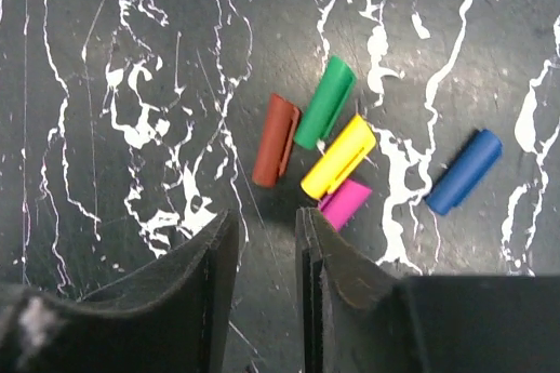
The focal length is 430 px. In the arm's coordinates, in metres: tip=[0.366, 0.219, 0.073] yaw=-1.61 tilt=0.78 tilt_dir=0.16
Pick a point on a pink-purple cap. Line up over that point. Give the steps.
Pink-purple cap: pixel (340, 205)
Going straight down, the gripper lands at: (291, 188)
Gap right in the picture ≈ 0.024 m
Gap up in the picture ≈ -0.006 m
Picture right, in the arm's axes = (cos(yaw), sin(yaw)) = (cos(-1.61), sin(-1.61)) = (-0.039, -0.999)
Picture up, in the arm's axes = (-sin(yaw), cos(yaw)) = (0.999, -0.039)
Move = gap right × picture right + gap up × picture up = 0.024 × (-0.039, -0.999) + (-0.006) × (0.999, -0.039) = (-0.007, -0.024) m
Target = tip + move = (0.366, 0.219) + (-0.007, -0.024) = (0.359, 0.195) m
Distance to move = √((-0.007)² + (-0.024)²) = 0.025 m
Lined up before moving (within 0.02 m)? 0.025 ≥ 0.02, so no
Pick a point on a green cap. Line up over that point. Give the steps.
Green cap: pixel (337, 81)
Going straight down, the gripper lands at: (291, 188)
Gap right in the picture ≈ 0.022 m
Gap up in the picture ≈ 0.049 m
Picture right, in the arm's axes = (cos(yaw), sin(yaw)) = (cos(-1.61), sin(-1.61)) = (-0.039, -0.999)
Picture up, in the arm's axes = (-sin(yaw), cos(yaw)) = (0.999, -0.039)
Move = gap right × picture right + gap up × picture up = 0.022 × (-0.039, -0.999) + 0.049 × (0.999, -0.039) = (0.048, -0.024) m
Target = tip + move = (0.366, 0.219) + (0.048, -0.024) = (0.414, 0.195) m
Distance to move = √(0.048² + (-0.024)²) = 0.054 m
Lined up before moving (within 0.02 m)? 0.054 ≥ 0.02, so no
